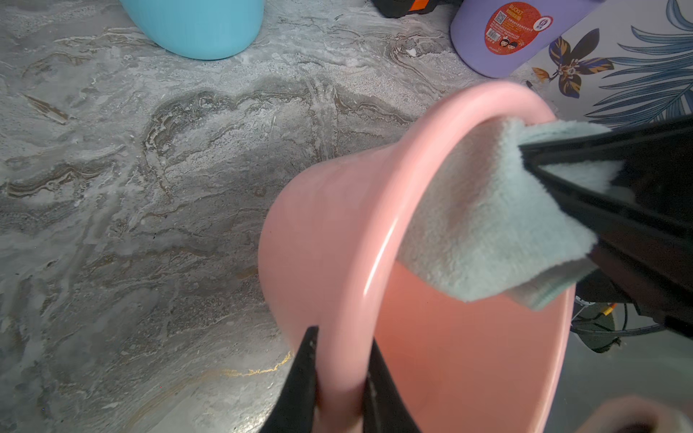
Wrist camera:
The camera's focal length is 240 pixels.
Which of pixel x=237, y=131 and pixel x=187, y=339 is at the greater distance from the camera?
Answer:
pixel x=237, y=131
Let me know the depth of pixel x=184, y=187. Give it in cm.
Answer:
approx. 26.2 centimeters
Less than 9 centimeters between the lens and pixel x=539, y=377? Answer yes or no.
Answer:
no
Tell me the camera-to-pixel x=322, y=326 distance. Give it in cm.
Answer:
approx. 7.3 centimeters
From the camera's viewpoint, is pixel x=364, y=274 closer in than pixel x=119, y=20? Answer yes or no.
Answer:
yes
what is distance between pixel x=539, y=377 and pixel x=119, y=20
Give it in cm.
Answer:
approx. 51.3 centimeters
